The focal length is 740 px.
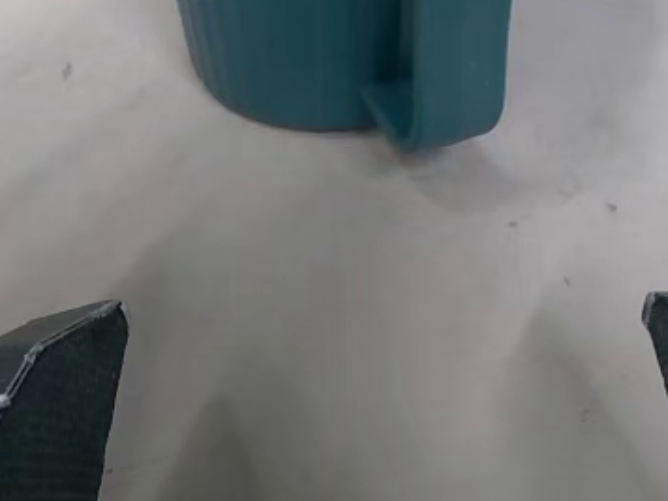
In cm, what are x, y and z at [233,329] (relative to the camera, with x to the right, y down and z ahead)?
(-1.7, 1.4, 12.8)

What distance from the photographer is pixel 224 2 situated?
149 mm

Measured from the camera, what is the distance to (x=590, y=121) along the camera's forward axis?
162 mm

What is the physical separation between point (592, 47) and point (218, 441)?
12.9cm

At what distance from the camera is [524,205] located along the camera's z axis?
0.146 m

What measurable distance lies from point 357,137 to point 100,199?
0.184ft

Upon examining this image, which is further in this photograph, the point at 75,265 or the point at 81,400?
the point at 75,265

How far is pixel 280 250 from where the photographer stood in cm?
14.1

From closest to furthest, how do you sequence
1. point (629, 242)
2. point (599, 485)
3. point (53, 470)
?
point (53, 470) < point (599, 485) < point (629, 242)

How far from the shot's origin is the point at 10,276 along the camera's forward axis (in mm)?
137

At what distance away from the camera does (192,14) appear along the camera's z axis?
0.535ft

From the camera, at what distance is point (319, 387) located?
12.0 centimetres

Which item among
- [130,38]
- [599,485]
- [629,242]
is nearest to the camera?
[599,485]

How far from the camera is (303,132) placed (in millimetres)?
164

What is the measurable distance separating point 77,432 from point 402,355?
5.9 cm

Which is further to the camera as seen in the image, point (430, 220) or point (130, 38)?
point (130, 38)

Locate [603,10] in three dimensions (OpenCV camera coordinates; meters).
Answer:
(0.068, -0.061, 0.188)

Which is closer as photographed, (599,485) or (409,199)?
(599,485)

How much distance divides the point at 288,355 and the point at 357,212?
3.6cm

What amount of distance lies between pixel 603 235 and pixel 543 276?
0.052ft

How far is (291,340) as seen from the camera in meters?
0.127

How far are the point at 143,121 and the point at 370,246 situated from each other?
64mm

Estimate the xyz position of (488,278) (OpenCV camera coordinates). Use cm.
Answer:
(2.8, 0.5, 13.5)
